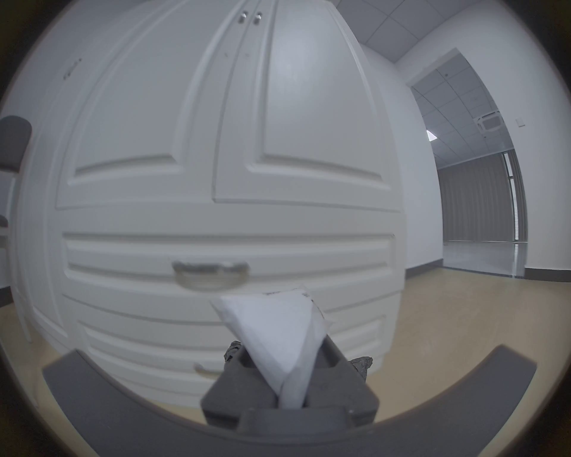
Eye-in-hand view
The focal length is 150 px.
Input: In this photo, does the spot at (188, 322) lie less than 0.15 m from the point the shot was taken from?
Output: nope
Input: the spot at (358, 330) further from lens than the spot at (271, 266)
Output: yep
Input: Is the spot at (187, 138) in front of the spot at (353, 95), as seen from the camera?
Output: yep
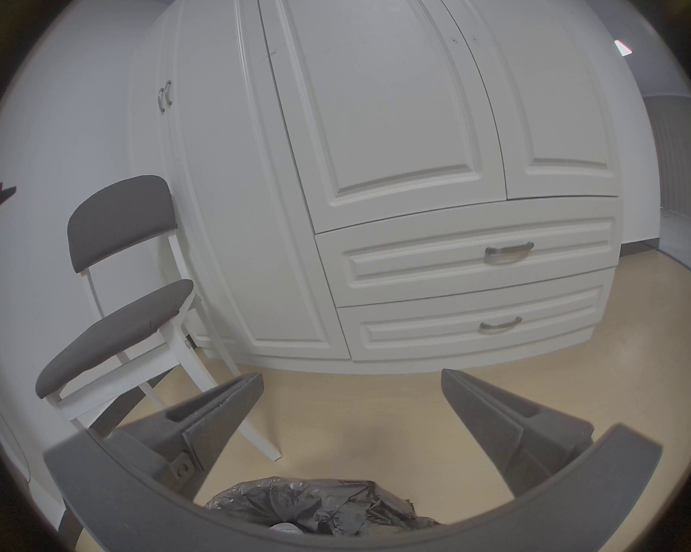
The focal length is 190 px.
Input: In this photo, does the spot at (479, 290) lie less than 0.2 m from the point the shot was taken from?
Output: nope
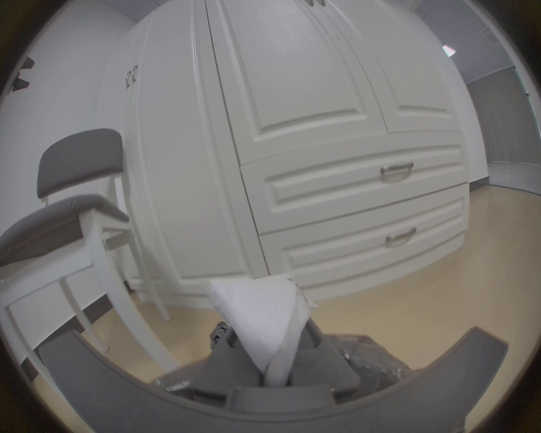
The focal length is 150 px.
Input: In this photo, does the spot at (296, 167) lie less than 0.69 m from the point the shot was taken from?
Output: yep
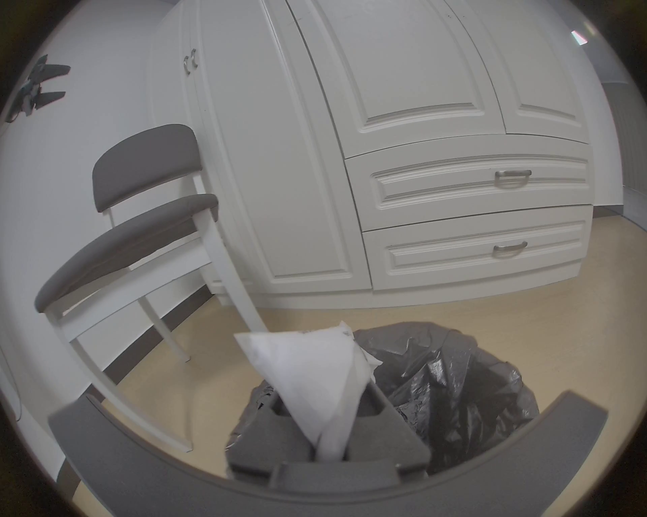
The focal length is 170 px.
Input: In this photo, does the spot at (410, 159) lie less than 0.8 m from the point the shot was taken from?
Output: yep
